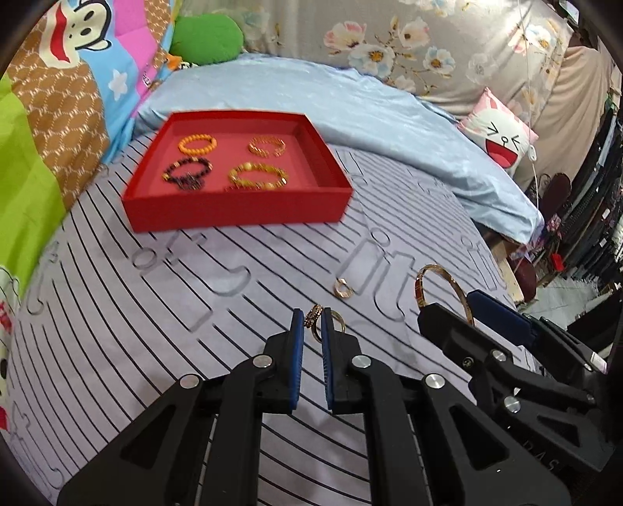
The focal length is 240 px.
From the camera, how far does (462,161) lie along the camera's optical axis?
0.539 m

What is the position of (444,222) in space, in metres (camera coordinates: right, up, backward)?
(0.221, 0.051, -0.353)

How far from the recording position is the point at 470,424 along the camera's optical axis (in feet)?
0.147

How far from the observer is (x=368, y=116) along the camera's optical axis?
0.513 meters

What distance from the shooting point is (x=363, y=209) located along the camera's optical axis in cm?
31.4

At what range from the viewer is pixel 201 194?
0.649 feet

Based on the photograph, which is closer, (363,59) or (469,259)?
(469,259)

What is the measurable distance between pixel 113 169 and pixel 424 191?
53.5cm

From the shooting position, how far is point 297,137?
1.327 ft

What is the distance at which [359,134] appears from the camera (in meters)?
0.423

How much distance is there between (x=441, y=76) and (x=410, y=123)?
0.659m

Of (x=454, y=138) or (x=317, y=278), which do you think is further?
(x=454, y=138)

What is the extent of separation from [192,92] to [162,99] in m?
0.072

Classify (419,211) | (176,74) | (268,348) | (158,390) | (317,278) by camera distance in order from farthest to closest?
(176,74) → (419,211) → (317,278) → (158,390) → (268,348)

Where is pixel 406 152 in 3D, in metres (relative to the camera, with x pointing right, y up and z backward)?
(0.200, 0.212, -0.446)

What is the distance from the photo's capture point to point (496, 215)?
1.715 feet

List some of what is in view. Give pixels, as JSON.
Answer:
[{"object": "small ring", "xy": [314, 314]}]

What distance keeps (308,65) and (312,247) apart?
39.41 inches
